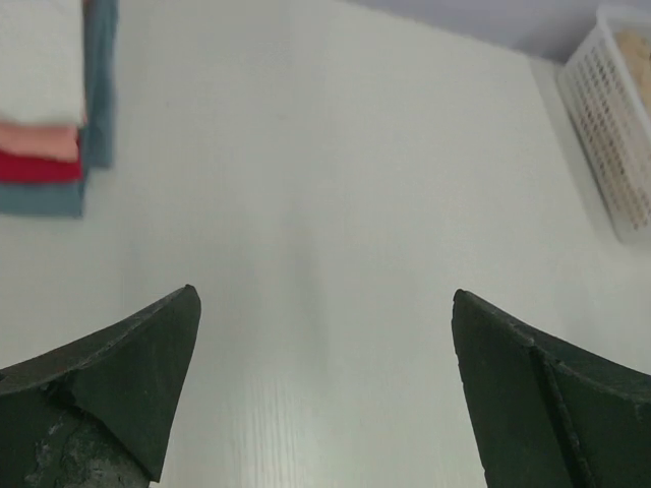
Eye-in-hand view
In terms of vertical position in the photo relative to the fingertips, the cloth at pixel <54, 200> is further up.
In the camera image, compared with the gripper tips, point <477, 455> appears lower.
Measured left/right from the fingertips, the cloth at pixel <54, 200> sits 19 centimetres to the left.
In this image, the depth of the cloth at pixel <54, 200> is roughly 31 centimetres.
